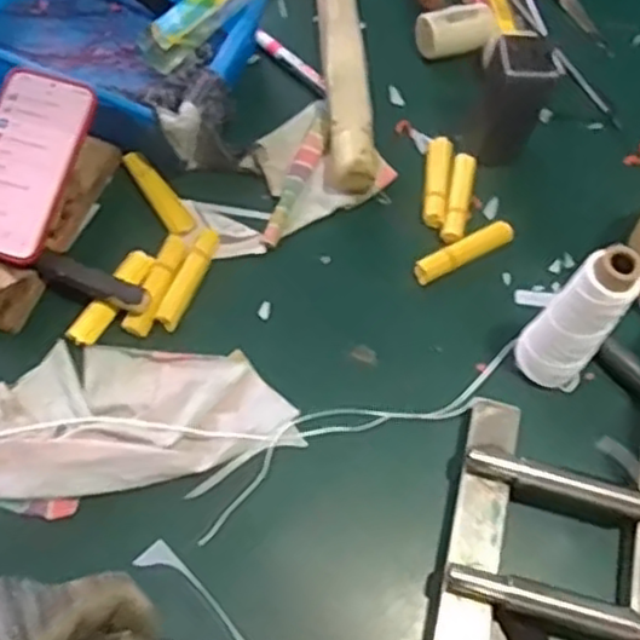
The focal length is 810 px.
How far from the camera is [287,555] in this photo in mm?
633

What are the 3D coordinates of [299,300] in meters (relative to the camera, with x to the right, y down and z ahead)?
(-0.018, -0.017, 0.725)

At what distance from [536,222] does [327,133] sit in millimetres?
218

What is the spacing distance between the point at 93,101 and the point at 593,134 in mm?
494

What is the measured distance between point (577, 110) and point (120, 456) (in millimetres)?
574

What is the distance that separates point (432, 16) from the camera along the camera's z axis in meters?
0.82

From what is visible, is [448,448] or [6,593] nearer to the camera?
[6,593]

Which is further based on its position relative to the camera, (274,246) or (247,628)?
(274,246)

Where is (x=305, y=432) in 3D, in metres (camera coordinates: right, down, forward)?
(-0.012, 0.092, 0.670)

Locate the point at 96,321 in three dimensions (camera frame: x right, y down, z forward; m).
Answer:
(-0.188, 0.001, 0.680)

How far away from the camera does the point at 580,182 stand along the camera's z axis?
2.635ft

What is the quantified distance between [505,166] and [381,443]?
314mm

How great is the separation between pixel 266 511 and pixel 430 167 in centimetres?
35.9

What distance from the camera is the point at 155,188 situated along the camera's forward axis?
0.74 meters

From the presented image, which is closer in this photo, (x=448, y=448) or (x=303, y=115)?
(x=448, y=448)

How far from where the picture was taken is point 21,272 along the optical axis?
0.66 meters

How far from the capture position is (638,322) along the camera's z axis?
745mm

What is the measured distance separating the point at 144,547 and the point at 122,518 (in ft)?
0.09

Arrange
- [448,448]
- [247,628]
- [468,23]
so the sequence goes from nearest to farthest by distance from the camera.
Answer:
[247,628]
[448,448]
[468,23]

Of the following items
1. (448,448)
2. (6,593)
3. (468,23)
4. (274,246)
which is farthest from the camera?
(468,23)

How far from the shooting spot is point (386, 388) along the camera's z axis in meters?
0.70

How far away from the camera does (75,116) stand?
685mm

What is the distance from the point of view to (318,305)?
72.5 centimetres
